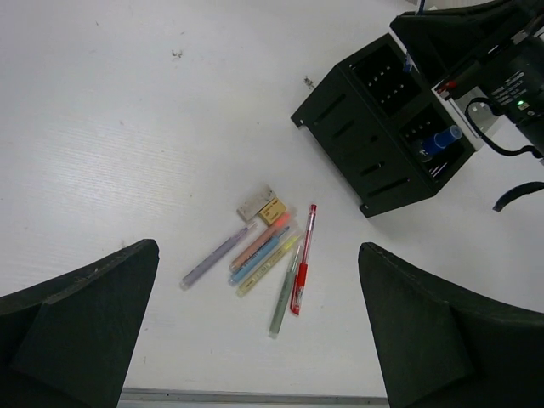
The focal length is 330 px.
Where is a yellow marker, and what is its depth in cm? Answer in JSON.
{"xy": [257, 275], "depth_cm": 40.7}
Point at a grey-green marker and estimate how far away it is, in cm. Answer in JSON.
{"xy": [291, 272], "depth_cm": 42.7}
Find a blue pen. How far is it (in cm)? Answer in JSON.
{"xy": [267, 248], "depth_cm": 42.0}
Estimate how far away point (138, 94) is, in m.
0.418
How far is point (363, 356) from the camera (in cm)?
44.0
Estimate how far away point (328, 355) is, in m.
0.424
